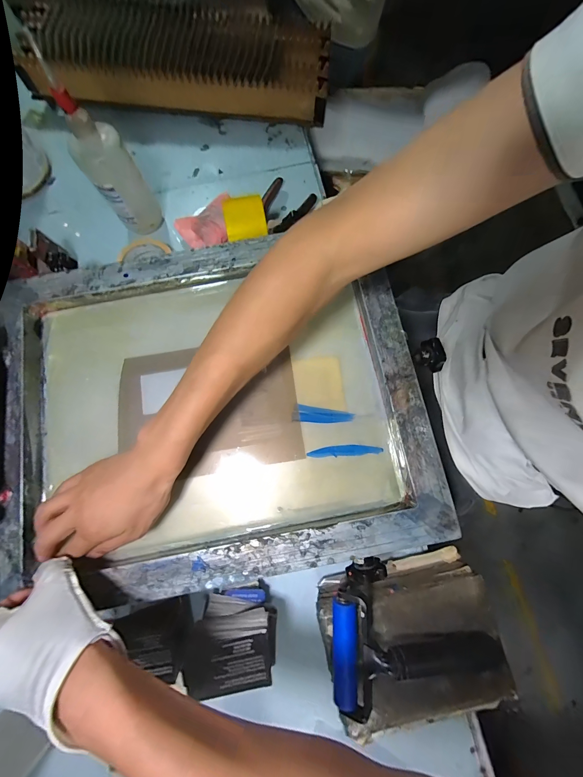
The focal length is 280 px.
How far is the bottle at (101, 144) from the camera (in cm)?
41.6
